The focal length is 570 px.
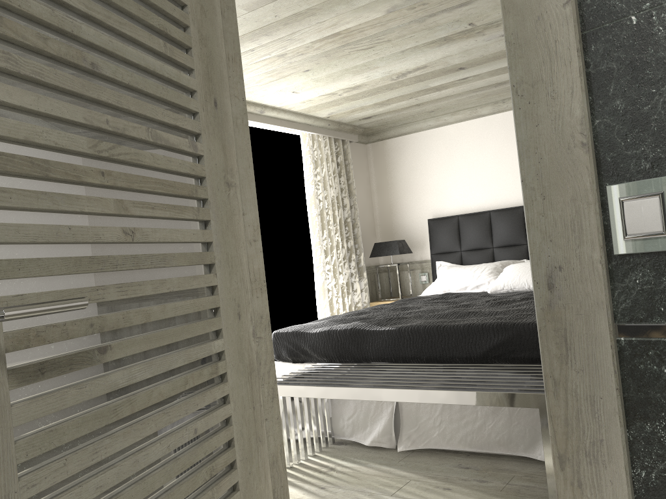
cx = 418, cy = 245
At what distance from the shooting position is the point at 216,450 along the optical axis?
5.40ft

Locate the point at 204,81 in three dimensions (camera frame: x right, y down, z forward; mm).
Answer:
(-665, -510, 1769)

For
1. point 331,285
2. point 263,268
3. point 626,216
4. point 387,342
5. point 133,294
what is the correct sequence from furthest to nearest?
point 331,285, point 387,342, point 263,268, point 133,294, point 626,216

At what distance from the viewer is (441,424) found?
3.48 meters

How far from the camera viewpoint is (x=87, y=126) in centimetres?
127

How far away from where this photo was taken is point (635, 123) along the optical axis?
1015 millimetres

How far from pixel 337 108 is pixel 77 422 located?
16.3 feet

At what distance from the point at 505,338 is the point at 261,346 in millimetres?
1703

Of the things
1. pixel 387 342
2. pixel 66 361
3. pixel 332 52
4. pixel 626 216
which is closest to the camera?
pixel 626 216

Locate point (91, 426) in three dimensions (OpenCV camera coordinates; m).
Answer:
(-0.67, 0.37, 1.17)

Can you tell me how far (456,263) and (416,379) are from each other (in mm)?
3469

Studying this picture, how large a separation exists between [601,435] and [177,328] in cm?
107

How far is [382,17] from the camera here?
3.68 metres

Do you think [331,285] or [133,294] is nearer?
[133,294]

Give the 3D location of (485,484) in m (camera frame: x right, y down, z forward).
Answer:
(0.35, 1.26, 2.98)

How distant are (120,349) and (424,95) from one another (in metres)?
4.73

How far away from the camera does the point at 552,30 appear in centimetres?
109

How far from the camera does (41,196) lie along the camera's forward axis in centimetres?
112

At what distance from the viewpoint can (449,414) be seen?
136 inches

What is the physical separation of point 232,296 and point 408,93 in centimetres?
408

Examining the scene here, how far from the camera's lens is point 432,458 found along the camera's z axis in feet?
11.3

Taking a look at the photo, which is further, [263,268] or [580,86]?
[263,268]

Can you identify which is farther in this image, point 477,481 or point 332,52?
point 332,52
